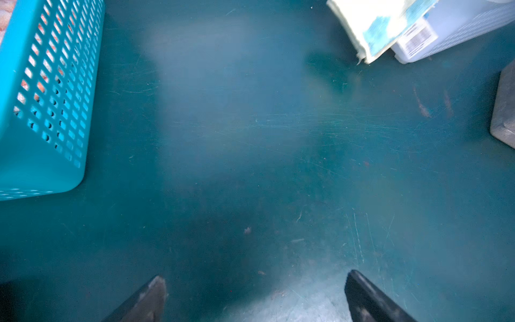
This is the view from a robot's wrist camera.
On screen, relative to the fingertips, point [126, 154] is higher.
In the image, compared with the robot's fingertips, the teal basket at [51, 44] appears higher.
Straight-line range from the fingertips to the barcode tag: 0.351 m.
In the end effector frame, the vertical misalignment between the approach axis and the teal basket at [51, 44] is 0.113 m up.
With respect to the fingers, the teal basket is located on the left.
